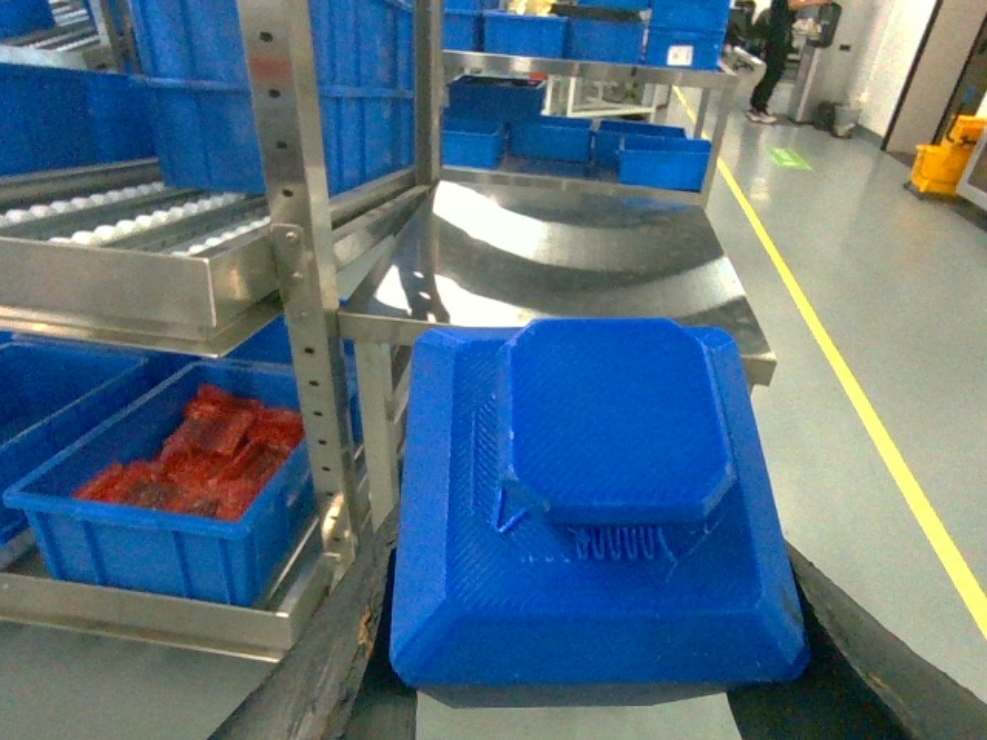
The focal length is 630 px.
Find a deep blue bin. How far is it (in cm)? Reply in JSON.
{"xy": [594, 555], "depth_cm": 6.7}
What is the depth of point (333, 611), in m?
0.071
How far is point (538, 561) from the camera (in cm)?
6.6
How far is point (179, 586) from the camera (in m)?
0.890
